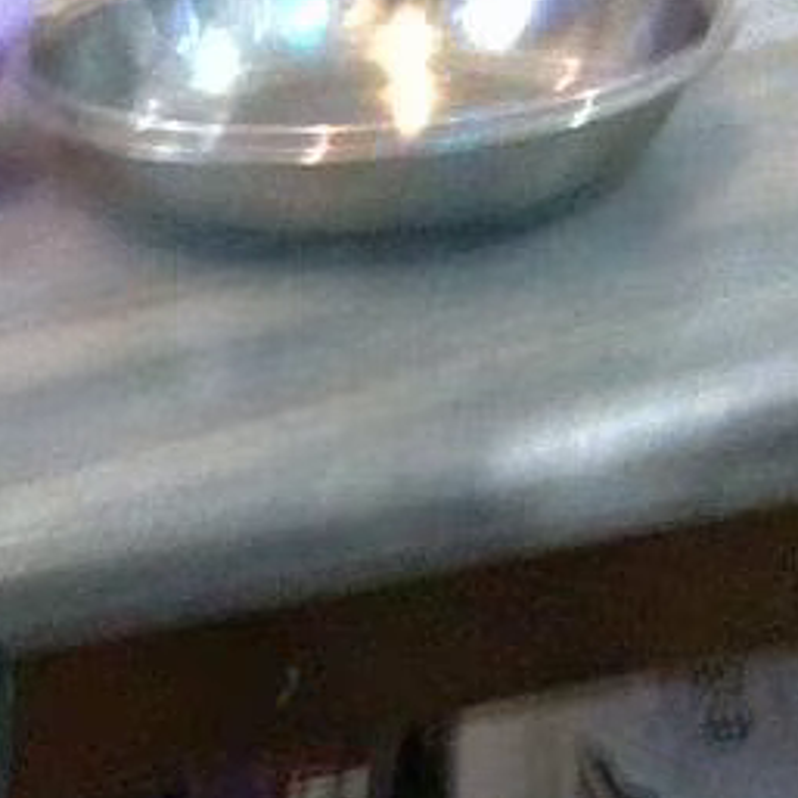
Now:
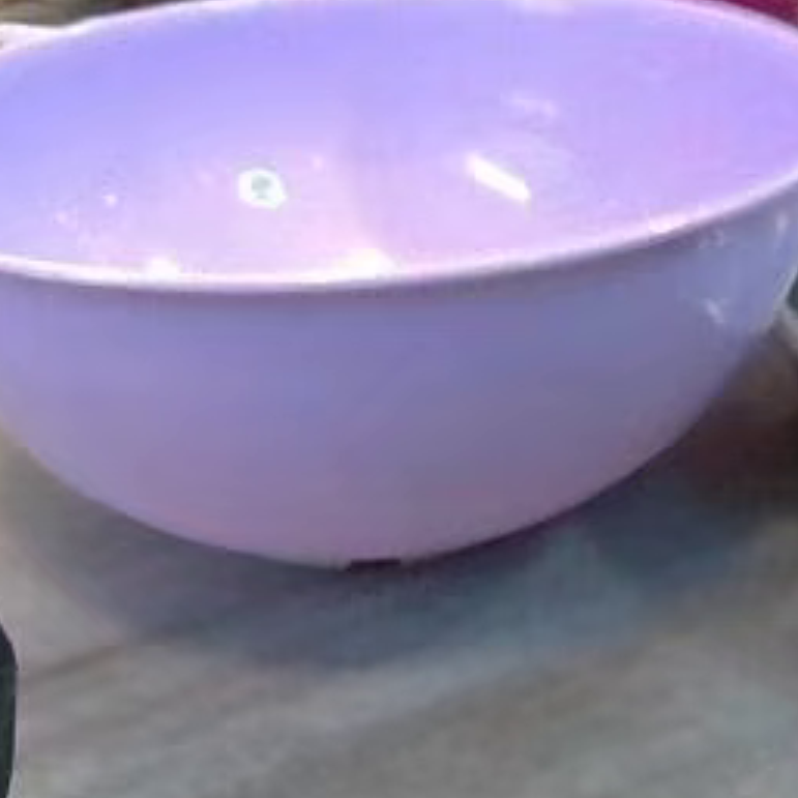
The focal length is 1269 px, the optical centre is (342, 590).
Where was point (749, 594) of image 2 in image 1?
out of view
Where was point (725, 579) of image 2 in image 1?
out of view
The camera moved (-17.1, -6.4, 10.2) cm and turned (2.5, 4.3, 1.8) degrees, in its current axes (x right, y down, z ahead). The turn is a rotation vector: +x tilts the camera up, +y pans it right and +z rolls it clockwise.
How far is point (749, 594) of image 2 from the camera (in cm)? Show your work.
In image 1: out of view, so can't triangulate
Estimated depth ≈ 17.6 cm
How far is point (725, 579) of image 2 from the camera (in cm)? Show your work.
In image 1: out of view, so can't triangulate
Estimated depth ≈ 18.0 cm
